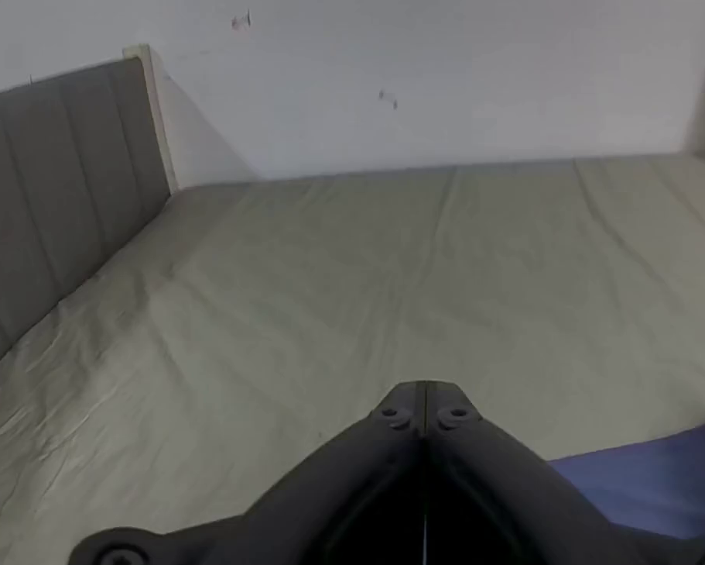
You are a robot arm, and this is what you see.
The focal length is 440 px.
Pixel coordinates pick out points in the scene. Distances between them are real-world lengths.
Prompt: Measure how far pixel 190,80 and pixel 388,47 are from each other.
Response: 0.494 m.

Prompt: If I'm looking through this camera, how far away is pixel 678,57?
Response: 0.787 m.

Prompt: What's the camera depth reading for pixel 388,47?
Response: 0.884 m.

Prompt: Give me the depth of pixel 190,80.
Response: 0.964 m.

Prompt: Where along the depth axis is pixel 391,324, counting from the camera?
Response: 0.527 m.

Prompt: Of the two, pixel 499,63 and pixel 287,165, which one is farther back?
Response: Pixel 287,165.

